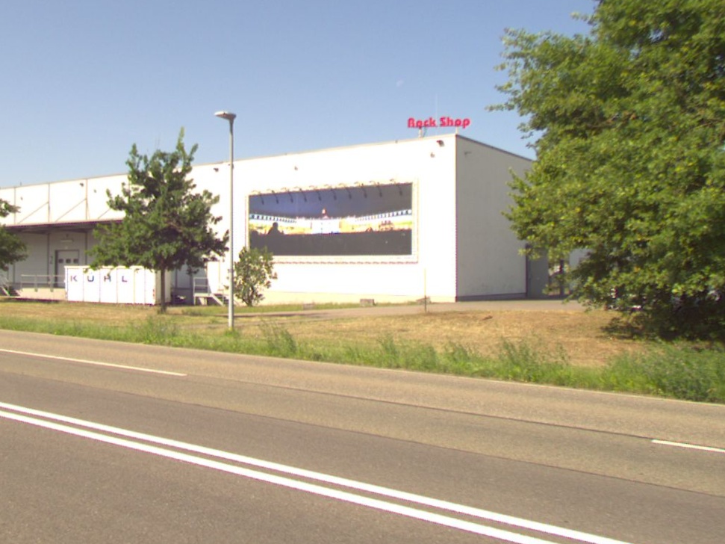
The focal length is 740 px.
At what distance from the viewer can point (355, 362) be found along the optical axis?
40.9ft

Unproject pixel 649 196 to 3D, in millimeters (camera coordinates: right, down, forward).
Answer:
(4724, -1271, 13760)

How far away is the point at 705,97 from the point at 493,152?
98.6ft

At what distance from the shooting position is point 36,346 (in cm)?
1365

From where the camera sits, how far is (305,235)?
44889 mm

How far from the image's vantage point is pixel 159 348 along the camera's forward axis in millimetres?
14573

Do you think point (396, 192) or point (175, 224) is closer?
point (175, 224)

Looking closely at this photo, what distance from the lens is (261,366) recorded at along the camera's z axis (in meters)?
11.9

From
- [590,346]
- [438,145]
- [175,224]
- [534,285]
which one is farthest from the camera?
[534,285]

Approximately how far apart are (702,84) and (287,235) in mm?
32254

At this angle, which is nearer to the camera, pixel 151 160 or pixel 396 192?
pixel 151 160

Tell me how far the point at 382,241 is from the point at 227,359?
29.8 metres

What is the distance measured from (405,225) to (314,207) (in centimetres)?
608

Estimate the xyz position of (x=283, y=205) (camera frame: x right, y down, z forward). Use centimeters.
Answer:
(-492, -396, 4573)

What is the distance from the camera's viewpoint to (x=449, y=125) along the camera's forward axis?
41.6 metres

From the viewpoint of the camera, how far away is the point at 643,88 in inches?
636

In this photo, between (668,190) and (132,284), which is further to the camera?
(132,284)

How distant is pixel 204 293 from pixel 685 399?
41730 millimetres

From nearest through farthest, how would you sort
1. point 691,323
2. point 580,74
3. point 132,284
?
point 580,74 < point 691,323 < point 132,284

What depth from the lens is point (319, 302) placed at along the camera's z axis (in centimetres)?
4431

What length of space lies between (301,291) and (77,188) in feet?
75.9

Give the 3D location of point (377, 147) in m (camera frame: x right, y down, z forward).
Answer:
(0.71, -6.77, 42.52)

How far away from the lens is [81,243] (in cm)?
5594
